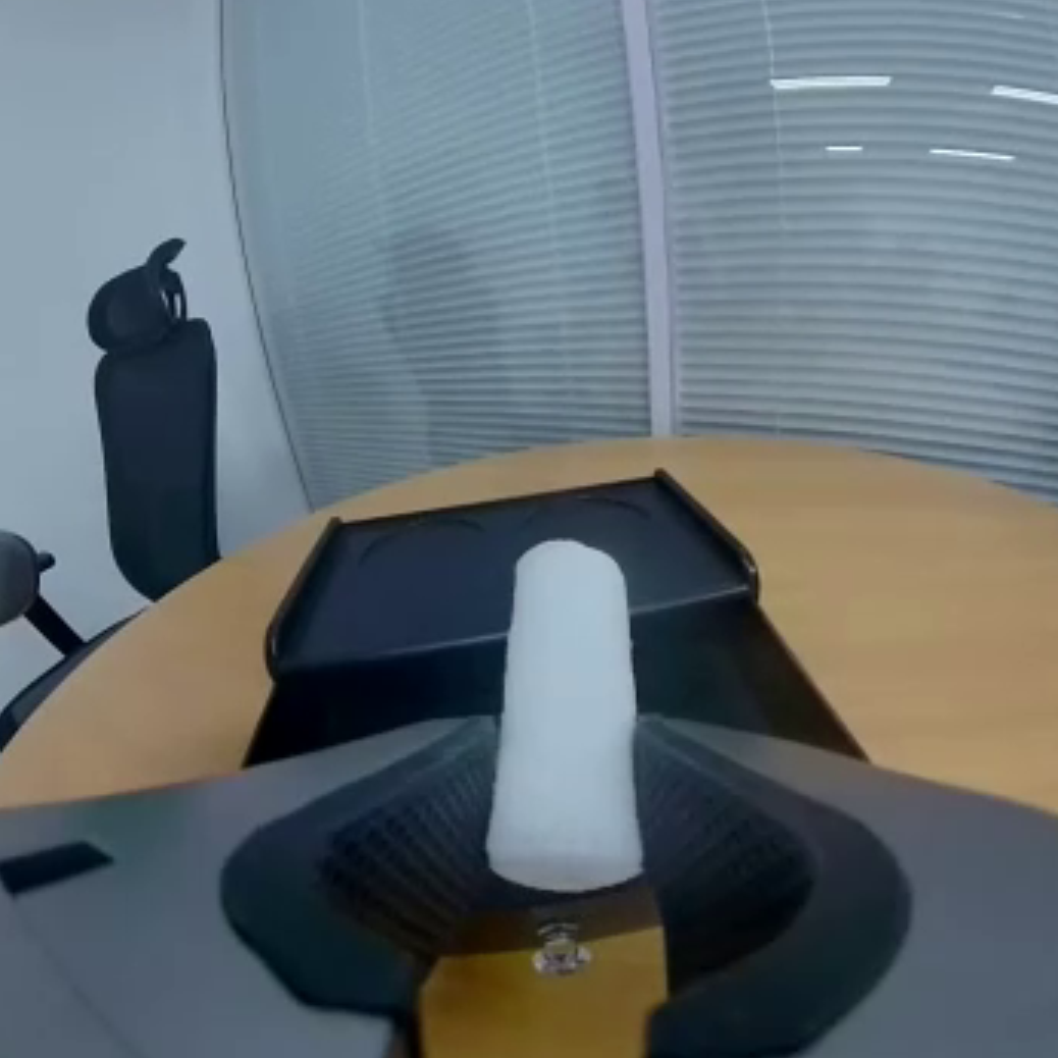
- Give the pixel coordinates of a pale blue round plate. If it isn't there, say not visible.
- not visible
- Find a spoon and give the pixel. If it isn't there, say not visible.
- not visible
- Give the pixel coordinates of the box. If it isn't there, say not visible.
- column 496, row 588
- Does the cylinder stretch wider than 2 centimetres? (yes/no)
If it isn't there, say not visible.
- Yes
